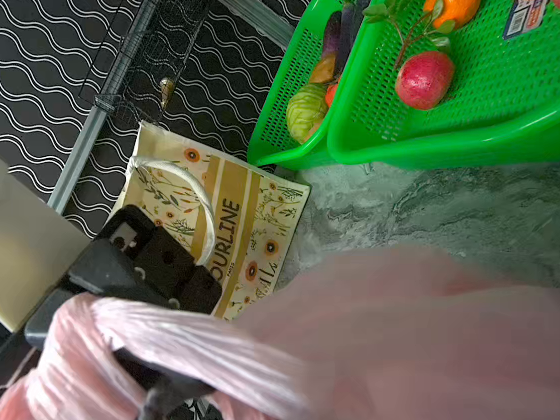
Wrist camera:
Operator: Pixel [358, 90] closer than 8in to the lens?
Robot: no
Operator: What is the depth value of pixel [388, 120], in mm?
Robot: approximately 467mm
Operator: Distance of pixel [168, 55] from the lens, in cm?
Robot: approximately 71.1cm
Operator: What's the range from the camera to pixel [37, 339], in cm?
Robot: approximately 11.0cm
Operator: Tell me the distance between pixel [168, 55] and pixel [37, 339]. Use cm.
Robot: approximately 72.0cm
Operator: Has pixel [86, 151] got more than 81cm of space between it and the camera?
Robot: no
